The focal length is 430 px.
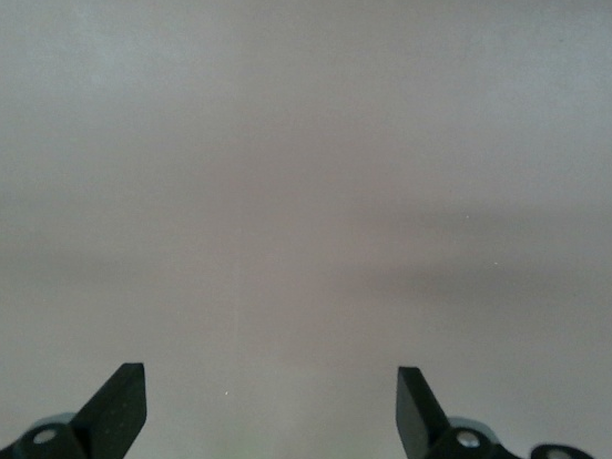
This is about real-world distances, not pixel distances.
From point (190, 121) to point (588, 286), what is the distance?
585 millimetres

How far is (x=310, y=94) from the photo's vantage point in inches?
20.75

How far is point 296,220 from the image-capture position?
1.860 ft

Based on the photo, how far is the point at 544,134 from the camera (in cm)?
54.5

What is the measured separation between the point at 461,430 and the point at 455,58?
507mm

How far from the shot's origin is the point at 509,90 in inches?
20.86

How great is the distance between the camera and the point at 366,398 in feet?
2.098

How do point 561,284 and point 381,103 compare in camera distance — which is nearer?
point 381,103

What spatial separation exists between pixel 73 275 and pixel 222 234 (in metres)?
0.213

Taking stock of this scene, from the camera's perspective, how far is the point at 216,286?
589mm

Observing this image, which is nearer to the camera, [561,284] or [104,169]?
[104,169]

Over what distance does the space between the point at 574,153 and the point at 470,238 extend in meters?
0.171

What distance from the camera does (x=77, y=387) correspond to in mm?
626

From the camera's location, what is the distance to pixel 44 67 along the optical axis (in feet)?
1.678

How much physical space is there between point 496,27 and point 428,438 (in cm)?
53.4

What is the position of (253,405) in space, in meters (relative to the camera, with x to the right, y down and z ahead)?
(-0.078, 0.260, 0.639)

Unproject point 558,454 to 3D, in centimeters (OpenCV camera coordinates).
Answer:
(5.8, 5.1, 9.9)

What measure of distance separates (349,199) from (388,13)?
0.229 meters

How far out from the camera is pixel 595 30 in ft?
1.683

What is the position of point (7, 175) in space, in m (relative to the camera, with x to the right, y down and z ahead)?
(-0.385, -0.069, 0.544)

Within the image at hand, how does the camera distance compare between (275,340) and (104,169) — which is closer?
(104,169)
